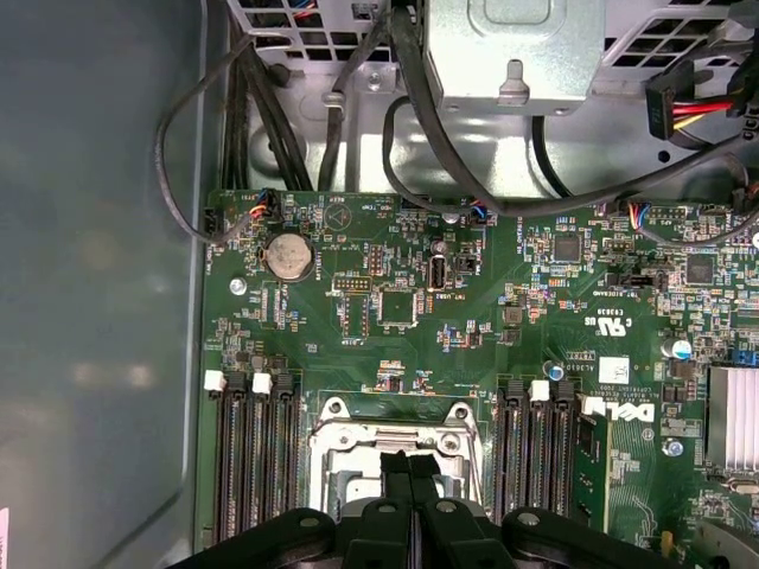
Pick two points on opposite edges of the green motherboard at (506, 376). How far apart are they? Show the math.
Physical size ≈ 22.6 cm
Opposite edges: (203, 370), (729, 382)
Size in the image = √((729 - 203)² + (382 - 370)²) = 526 px
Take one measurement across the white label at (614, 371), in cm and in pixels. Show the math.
Physical size ≈ 1.3 cm
Opposite edges: (599, 371), (629, 371)
Size in the image = 629 - 599 = 30 px
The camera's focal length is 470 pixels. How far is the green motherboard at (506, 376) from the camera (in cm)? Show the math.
Depth = focal length · physical size / size in the image = 470 · 22.6 / 526 = 20.2 cm
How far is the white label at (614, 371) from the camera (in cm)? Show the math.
Depth = focal length · physical size / size in the image = 470 · 1.3 / 30 = 20.4 cm
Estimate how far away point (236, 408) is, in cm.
20.7
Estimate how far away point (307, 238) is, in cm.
20.7
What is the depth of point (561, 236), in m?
0.206
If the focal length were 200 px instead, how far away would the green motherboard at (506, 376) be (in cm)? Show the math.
Depth = focal length · physical size / size in the image = 200 · 22.6 / 526 = 8.6 cm
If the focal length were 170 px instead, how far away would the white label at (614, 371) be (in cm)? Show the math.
Depth = focal length · physical size / size in the image = 170 · 1.3 / 30 = 7.4 cm
